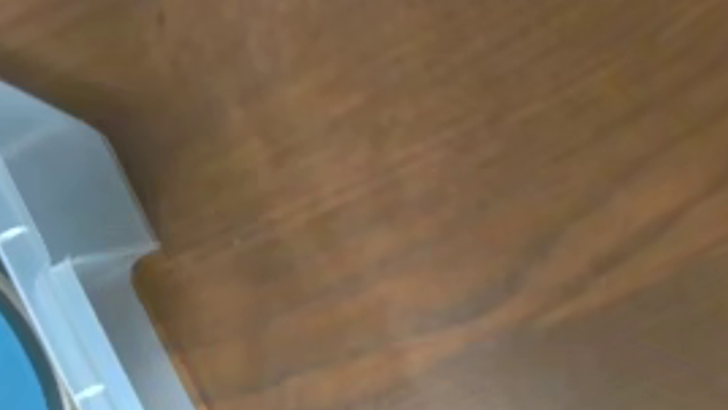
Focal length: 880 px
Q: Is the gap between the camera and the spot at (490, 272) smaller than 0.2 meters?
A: No
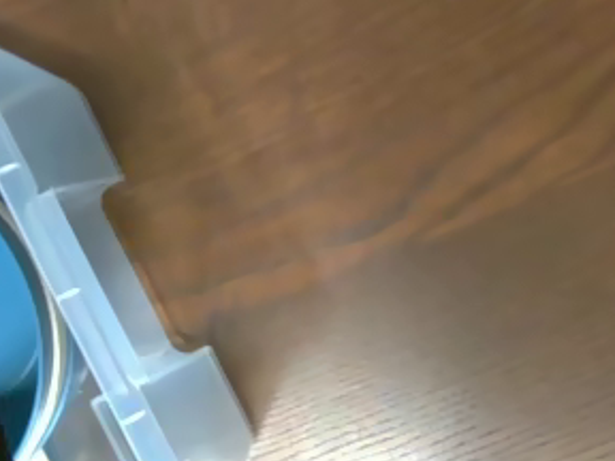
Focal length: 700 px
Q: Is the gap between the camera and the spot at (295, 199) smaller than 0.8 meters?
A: Yes
